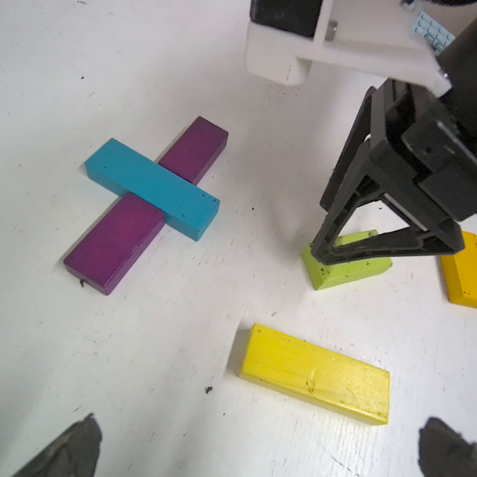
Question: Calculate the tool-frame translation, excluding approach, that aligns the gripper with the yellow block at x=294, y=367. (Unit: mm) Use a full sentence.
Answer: The in-plane displacement from the gripper axis to the yellow block at x=294, y=367 amounts to 21 millimetres to the right and 56 millimetres down.

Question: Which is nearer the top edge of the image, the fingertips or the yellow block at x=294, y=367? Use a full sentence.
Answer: The yellow block at x=294, y=367 is closer to the top edge than the fingertips.

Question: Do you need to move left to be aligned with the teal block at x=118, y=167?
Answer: Yes.

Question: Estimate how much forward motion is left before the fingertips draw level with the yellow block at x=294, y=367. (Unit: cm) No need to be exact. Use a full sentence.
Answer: Ignoring sideways offset, the yellow block at x=294, y=367 is ahead of the fingertips along the tool axis by 8 centimetres.

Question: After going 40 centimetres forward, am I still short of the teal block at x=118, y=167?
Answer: No.

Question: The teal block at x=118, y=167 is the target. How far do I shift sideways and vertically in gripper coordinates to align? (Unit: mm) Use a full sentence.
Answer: The sideways and vertical offset from the gripper's axis to the teal block at x=118, y=167 is 95 millimetres to the left and 33 millimetres up.

